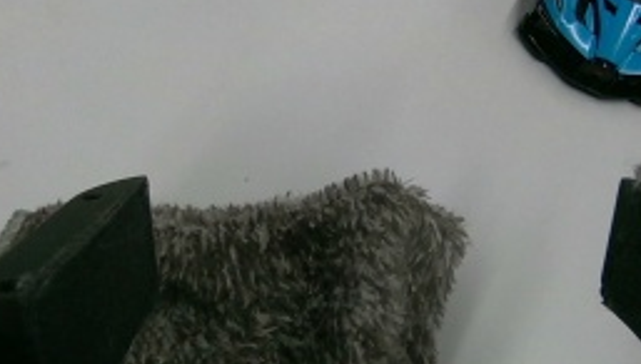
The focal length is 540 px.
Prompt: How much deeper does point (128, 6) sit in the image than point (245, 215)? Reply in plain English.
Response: It's 7.9 cm deeper.

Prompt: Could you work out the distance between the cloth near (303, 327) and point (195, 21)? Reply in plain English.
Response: 13.9 cm or so.

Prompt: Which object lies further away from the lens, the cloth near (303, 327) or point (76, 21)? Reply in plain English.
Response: My answer is point (76, 21).

